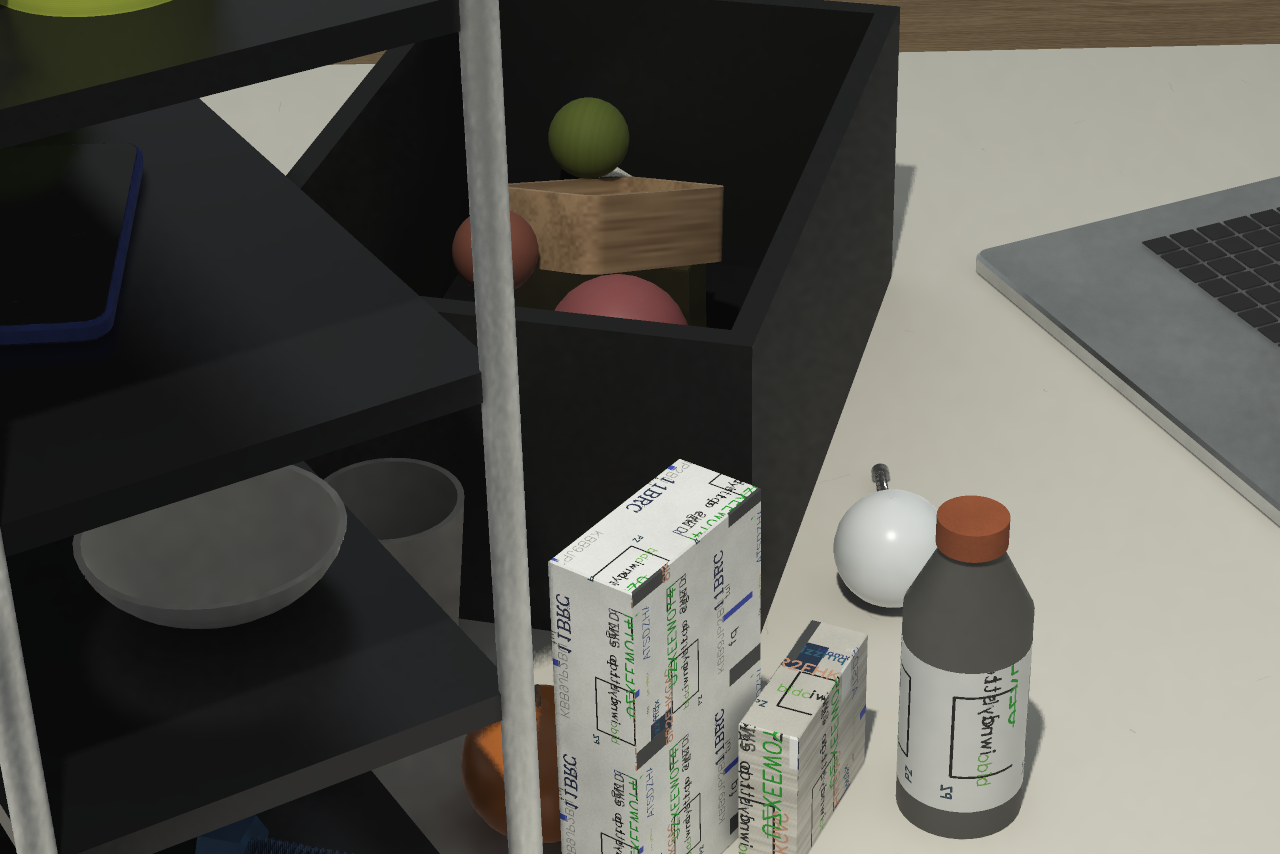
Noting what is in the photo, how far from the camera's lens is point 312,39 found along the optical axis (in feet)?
2.754

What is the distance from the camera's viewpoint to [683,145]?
1.561 meters

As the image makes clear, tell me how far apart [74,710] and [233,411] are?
0.159 meters

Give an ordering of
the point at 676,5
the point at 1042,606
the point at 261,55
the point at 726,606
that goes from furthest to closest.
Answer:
the point at 676,5, the point at 1042,606, the point at 726,606, the point at 261,55

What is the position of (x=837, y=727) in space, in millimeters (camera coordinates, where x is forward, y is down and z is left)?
(1157, 128, -84)

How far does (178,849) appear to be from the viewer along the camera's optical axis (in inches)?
45.24

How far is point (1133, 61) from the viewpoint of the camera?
183.3 cm

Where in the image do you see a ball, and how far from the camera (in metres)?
[885,545], 1.272 metres

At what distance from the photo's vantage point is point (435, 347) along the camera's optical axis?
3.114ft

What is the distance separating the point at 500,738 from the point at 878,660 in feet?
0.718

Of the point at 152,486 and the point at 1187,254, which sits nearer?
the point at 152,486

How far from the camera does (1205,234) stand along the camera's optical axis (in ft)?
5.231

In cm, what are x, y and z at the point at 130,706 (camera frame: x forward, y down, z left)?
(100.6, 10.4, 18.9)

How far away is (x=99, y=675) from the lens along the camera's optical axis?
1.023 m

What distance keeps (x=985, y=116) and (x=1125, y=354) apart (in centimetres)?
33.0

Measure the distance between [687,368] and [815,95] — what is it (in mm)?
370

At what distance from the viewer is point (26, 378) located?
36.89 inches

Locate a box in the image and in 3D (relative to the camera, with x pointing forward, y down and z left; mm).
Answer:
(657,666), at (1061, 94, -7)

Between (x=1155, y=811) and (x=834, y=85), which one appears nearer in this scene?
(x=1155, y=811)
